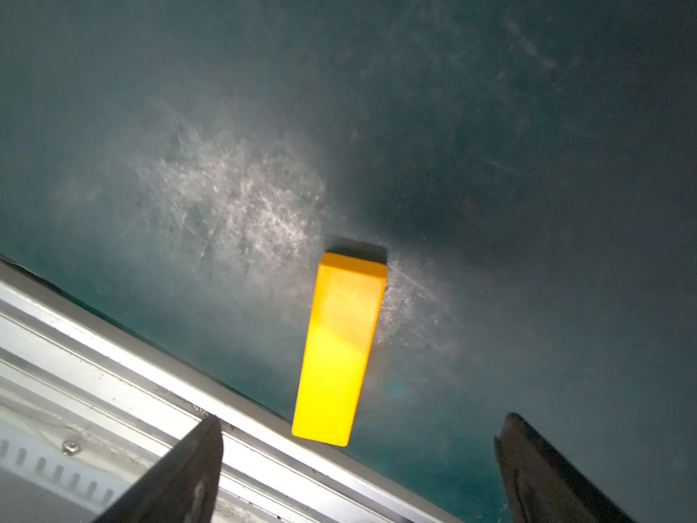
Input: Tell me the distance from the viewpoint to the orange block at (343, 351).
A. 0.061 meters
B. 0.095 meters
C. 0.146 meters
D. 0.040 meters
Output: C
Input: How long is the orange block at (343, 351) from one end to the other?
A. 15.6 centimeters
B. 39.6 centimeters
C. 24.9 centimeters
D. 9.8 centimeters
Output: D
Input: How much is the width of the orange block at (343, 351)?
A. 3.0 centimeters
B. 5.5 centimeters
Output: A
